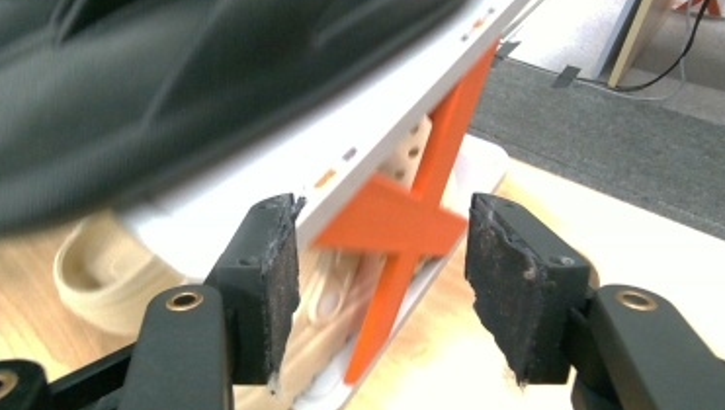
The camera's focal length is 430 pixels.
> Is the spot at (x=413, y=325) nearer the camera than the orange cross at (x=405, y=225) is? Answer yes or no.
no
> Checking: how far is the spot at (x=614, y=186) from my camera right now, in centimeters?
114.0 cm, roughly.
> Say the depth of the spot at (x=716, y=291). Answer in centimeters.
27.6 cm.
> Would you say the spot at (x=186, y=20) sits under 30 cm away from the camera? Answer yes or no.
yes
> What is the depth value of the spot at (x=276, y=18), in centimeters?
13.9 cm, roughly.
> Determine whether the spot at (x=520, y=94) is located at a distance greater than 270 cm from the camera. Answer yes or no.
no
